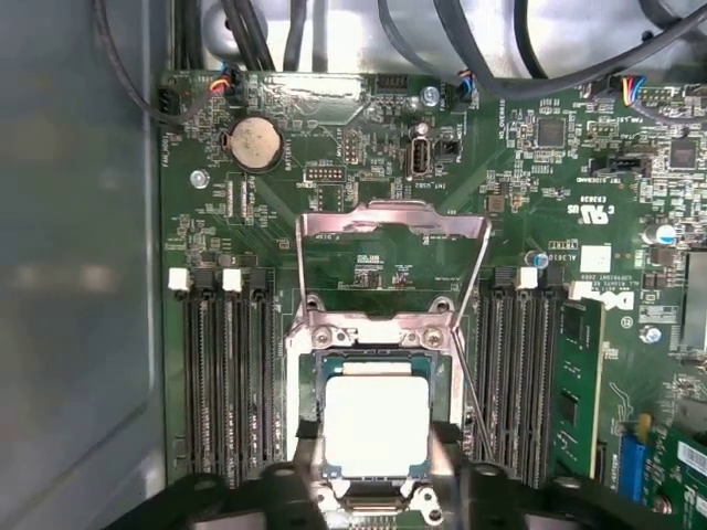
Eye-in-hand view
Looking through the camera, the surface at (233,138) is about 17 cm away.
Straight-line distance, the cpu near (377,425) to the surface at (177,156): 14 cm.
Going straight from the surface at (641,106) to the surface at (208,340) covers 20 cm.
The range from the camera to the cpu near (377,425) is 18 cm.
Along the camera's viewing axis, the surface at (177,156) is 18 cm out.
Measured from the camera, the surface at (217,457) is 19 cm away.
The depth of the surface at (500,77) is 18 cm.
